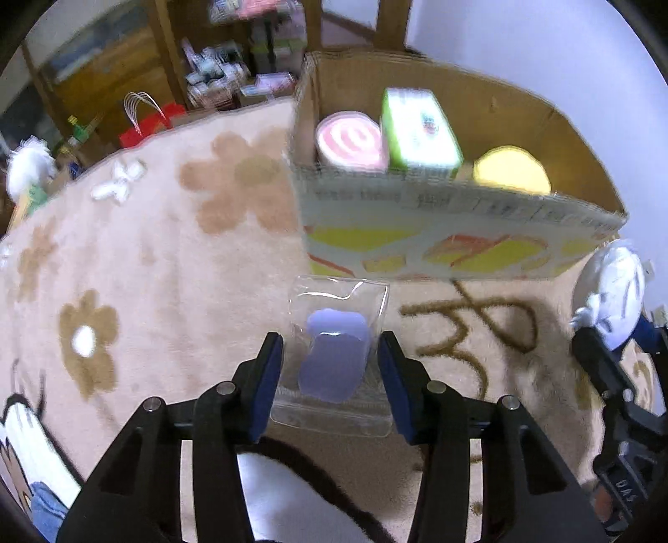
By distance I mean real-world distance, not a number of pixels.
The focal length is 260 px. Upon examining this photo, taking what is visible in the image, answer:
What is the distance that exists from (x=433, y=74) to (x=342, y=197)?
16.0 cm

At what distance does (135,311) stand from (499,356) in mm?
252

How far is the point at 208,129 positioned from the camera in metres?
0.230

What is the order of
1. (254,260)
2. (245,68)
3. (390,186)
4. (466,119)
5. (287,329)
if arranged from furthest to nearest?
(245,68), (466,119), (254,260), (287,329), (390,186)

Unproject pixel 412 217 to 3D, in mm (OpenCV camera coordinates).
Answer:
(40, -27, 119)

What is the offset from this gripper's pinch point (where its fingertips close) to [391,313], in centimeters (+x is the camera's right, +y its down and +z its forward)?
(3.6, -1.1, 1.7)

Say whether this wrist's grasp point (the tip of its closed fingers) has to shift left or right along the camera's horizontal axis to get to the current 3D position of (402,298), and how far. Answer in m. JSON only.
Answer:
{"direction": "right", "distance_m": 0.044}

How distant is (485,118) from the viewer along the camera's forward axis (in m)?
0.182

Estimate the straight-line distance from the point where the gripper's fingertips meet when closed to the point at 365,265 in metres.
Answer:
0.053

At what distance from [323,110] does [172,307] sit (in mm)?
198

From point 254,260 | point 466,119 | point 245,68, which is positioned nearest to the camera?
point 254,260

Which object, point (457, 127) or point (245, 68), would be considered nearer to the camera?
point (457, 127)

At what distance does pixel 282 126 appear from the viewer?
226 millimetres

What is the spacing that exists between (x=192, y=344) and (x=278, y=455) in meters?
0.084

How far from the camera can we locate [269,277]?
15.7 centimetres

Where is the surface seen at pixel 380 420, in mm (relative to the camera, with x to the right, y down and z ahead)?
(26, 76, 116)

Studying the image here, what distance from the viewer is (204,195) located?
18.7cm

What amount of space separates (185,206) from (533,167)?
28.5 centimetres

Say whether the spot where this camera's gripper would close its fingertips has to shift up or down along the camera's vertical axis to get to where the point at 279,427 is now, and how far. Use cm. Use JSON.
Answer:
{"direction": "down", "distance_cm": 4.9}

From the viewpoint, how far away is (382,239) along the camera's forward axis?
0.447 feet

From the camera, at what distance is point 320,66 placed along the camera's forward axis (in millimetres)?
154

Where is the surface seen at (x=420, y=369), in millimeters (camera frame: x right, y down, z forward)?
(32, 34, 83)

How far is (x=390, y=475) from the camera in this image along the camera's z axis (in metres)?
0.107

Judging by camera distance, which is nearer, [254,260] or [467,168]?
[254,260]

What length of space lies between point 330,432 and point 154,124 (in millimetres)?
834

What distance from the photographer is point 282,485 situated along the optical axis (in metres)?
0.104

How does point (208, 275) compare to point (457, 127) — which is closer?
point (208, 275)
